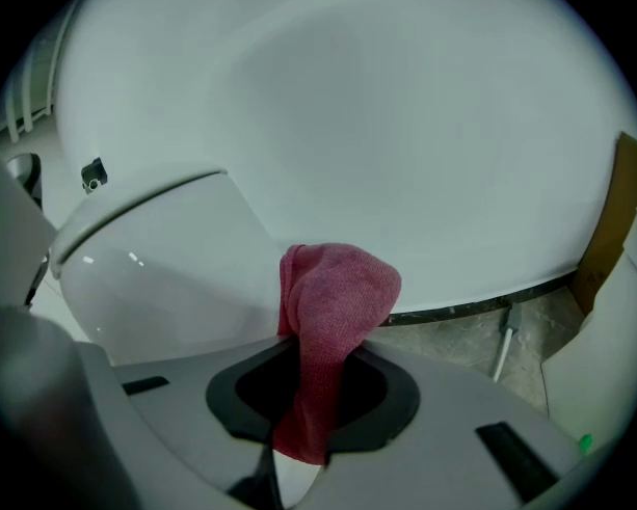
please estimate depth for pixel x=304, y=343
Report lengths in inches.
3.2 in.

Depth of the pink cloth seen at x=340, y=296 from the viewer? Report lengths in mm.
85 mm.

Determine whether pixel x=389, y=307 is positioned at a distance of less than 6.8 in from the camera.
Yes.

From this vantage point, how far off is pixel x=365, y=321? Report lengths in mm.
80 mm.

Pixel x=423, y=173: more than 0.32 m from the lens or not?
No.

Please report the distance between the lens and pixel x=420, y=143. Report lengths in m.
0.185 m.

